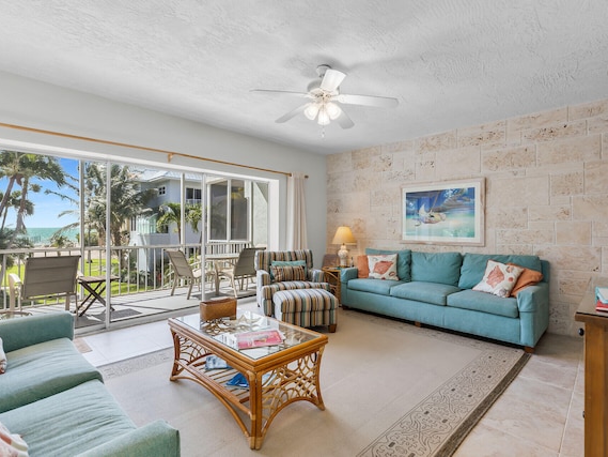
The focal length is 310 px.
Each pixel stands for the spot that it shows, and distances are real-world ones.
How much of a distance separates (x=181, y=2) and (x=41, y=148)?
7.66 ft

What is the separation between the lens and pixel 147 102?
3483 millimetres

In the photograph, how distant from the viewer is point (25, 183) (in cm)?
359

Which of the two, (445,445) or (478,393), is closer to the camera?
(445,445)

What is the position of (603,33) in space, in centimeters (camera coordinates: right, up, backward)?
(203, 131, -204)

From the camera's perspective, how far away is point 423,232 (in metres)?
4.47

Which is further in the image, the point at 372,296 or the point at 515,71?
the point at 372,296

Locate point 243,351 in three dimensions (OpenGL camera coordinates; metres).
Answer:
(-0.36, -0.74, -1.91)

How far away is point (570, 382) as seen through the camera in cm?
233

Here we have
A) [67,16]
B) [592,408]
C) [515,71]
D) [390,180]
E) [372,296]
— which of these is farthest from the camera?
[390,180]

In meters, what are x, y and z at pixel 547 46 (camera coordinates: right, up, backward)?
(1.78, 1.33, -2.22)

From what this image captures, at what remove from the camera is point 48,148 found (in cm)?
321

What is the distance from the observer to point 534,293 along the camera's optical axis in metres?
2.89

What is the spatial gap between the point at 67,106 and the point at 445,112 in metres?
3.96

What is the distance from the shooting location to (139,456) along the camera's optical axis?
937 mm

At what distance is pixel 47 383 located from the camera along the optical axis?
5.19ft

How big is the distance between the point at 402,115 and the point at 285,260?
237cm

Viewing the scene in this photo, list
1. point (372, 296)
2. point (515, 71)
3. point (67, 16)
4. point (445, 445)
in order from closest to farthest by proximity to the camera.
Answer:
1. point (445, 445)
2. point (67, 16)
3. point (515, 71)
4. point (372, 296)

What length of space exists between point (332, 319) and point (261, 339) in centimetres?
162

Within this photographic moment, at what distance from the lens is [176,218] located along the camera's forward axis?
454 centimetres

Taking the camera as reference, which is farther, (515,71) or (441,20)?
(515,71)

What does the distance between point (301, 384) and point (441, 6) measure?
98.4 inches

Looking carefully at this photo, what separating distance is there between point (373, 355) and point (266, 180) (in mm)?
3175
